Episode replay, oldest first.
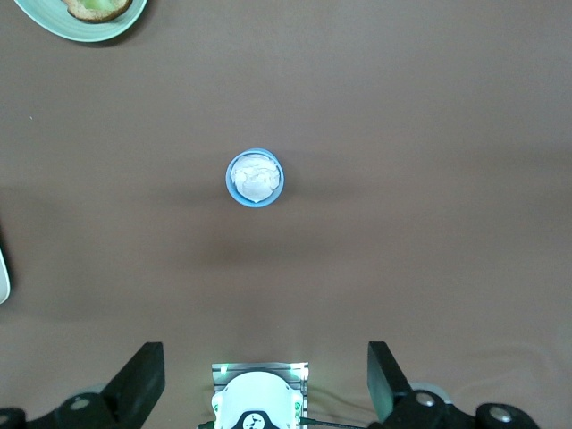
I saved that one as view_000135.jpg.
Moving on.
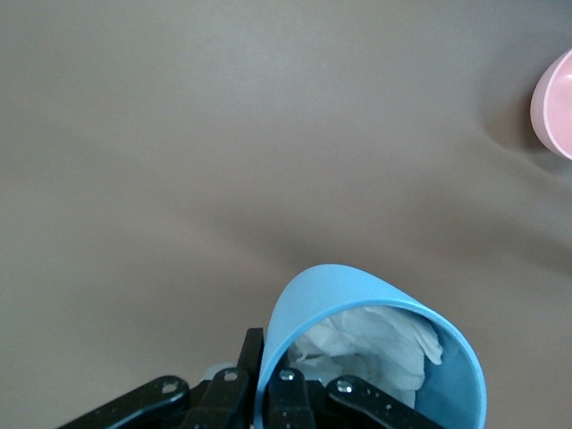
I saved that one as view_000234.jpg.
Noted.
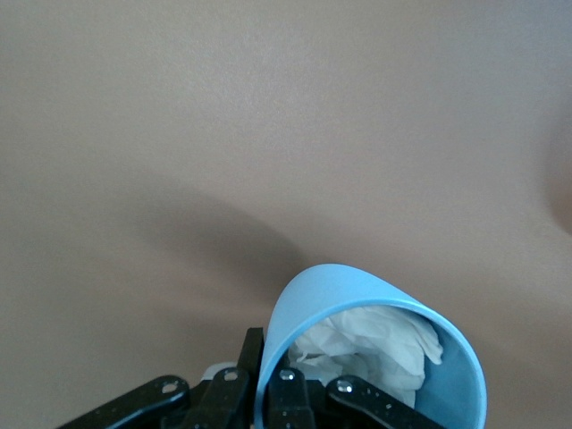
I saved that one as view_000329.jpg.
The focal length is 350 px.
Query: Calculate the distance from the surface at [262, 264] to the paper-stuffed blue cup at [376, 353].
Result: Approx. 11.9 centimeters
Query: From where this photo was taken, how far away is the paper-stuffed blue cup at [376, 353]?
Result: Approx. 15.3 centimeters
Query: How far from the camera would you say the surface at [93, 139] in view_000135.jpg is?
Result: Approx. 54.4 centimeters
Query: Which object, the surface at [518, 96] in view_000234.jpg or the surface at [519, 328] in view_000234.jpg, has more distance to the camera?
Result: The surface at [519, 328] in view_000234.jpg
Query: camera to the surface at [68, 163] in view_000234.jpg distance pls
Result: Approx. 42.0 centimeters
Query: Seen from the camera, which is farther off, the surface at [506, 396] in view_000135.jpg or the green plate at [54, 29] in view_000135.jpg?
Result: The surface at [506, 396] in view_000135.jpg
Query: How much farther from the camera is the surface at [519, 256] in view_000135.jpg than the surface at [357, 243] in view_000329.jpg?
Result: 39.2 centimeters
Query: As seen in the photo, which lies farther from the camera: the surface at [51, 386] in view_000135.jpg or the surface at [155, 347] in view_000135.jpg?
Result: The surface at [51, 386] in view_000135.jpg
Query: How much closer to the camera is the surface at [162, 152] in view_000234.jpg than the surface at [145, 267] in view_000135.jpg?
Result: 20.2 centimeters
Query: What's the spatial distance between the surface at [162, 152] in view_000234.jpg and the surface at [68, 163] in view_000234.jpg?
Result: Approx. 11.7 centimeters
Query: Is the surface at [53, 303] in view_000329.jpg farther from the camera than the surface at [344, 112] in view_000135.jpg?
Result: No
